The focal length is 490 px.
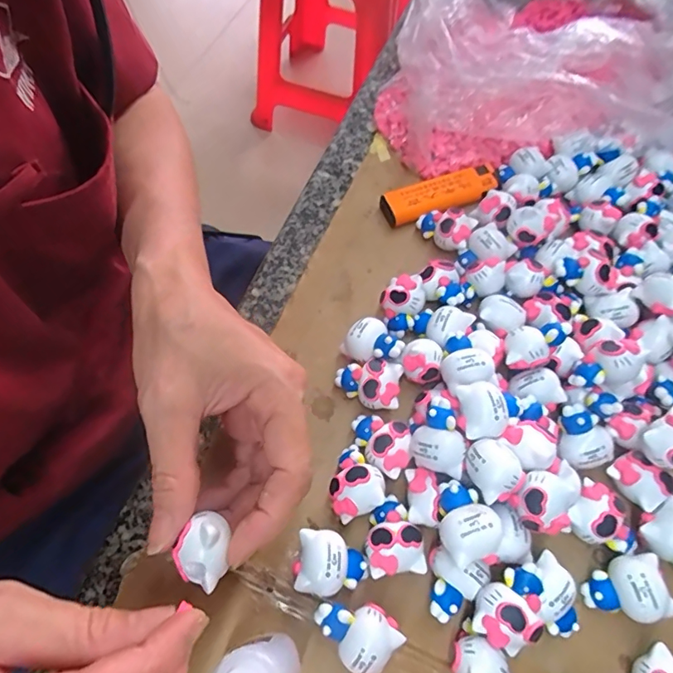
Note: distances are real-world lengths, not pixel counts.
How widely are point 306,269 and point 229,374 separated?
0.12 meters

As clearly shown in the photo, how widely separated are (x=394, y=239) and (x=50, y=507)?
28.9cm

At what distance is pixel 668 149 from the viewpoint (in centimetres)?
34.7

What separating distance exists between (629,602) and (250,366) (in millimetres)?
195

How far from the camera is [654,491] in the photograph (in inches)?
9.58

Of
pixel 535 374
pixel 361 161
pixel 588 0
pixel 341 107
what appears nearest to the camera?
pixel 535 374

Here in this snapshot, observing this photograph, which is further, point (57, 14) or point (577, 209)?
point (577, 209)

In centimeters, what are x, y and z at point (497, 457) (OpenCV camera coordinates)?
(7.0, 5.3, 22.0)

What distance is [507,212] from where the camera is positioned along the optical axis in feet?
1.00

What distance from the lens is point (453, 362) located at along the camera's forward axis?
0.25m

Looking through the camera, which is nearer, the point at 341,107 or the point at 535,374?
the point at 535,374

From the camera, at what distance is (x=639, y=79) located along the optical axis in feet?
1.06

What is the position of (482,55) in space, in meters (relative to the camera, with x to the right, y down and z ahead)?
(0.092, -0.179, 0.312)

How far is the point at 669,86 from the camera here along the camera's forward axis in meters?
0.33

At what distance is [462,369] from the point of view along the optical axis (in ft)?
0.81

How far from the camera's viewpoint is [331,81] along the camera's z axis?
1514 mm

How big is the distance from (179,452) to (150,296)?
7.3 cm

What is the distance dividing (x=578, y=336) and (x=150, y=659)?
248 mm

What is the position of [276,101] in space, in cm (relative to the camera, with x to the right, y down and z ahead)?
(-15.6, -60.5, 124.2)

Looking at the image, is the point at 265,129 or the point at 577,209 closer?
the point at 577,209

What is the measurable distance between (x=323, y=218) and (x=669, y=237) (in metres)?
0.21

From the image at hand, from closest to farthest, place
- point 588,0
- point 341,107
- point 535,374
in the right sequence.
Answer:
point 535,374 → point 588,0 → point 341,107

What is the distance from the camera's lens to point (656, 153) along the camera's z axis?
34.0 cm
